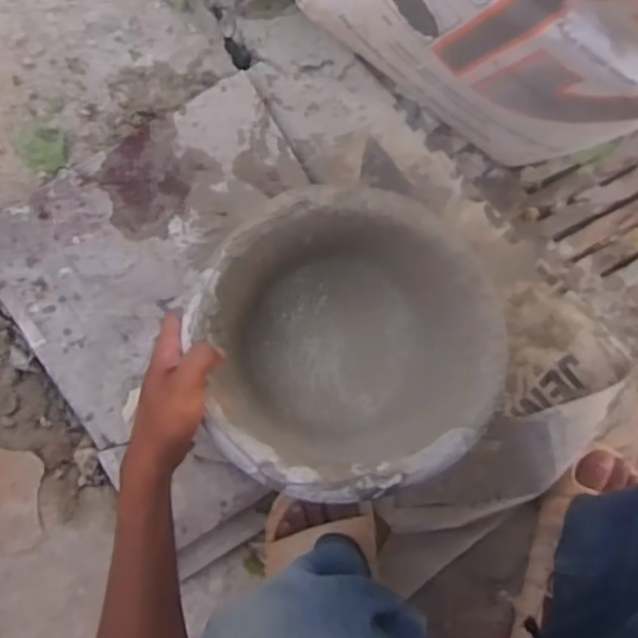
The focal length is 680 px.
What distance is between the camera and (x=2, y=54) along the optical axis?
67.2 cm

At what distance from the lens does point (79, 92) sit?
69.0 centimetres

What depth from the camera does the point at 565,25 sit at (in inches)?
20.18

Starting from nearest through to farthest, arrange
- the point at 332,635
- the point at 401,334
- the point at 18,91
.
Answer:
the point at 332,635 → the point at 401,334 → the point at 18,91

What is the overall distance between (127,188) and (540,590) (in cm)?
58.4

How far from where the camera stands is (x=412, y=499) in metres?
0.71

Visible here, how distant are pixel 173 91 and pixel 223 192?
0.381 feet

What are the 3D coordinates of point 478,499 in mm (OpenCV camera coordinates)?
(165, 186, 705)

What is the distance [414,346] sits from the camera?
2.000ft

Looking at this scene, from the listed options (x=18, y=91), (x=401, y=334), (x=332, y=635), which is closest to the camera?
(x=332, y=635)

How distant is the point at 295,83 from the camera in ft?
2.37

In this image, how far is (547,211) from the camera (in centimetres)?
77.9

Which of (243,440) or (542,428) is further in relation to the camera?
(542,428)

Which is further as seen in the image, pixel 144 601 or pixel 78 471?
pixel 78 471

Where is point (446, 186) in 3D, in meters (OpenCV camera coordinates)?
(0.141, -0.146, 0.756)

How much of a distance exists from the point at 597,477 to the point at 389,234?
1.209 feet

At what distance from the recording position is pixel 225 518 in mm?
694

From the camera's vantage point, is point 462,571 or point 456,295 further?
point 462,571

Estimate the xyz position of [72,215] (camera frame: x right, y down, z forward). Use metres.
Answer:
(-0.246, -0.103, 0.684)

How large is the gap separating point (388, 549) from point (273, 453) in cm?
22.1

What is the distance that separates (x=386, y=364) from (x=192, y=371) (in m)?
0.19

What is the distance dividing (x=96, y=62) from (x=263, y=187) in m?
0.21

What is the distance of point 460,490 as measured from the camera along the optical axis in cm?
70.1
